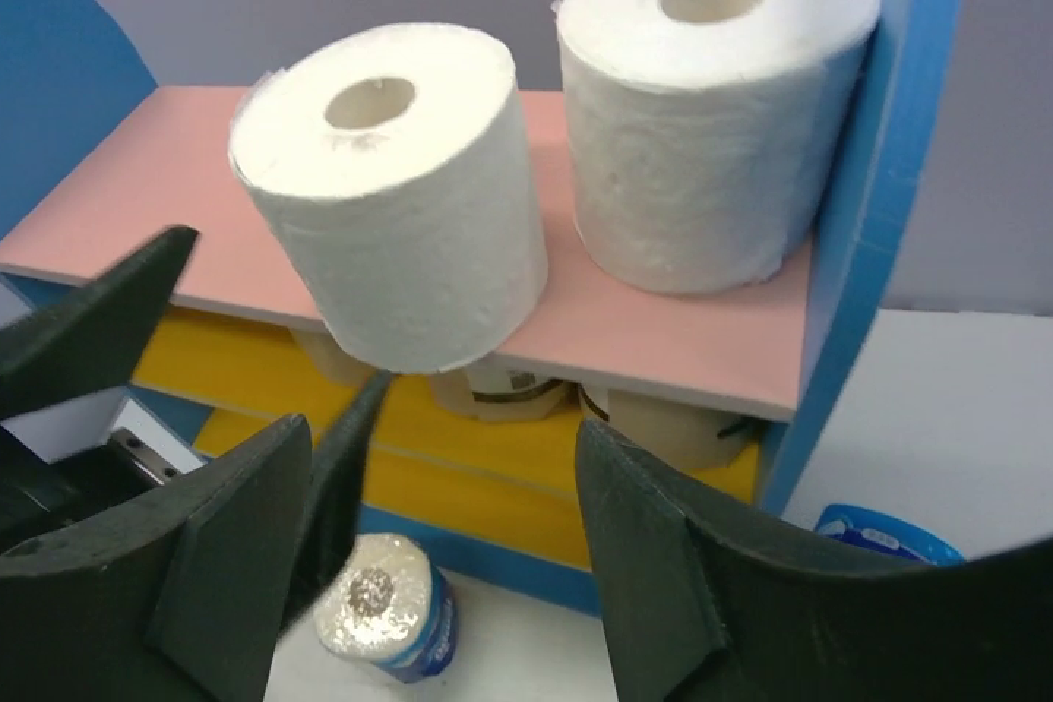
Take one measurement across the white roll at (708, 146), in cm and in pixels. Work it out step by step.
Real span ≈ 9.5 cm
Edges: (571, 146), (832, 146)
Apparent span = 832 - 571 = 261 px
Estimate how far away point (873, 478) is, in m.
0.605
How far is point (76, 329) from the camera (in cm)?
21.4
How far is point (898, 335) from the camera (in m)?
0.689
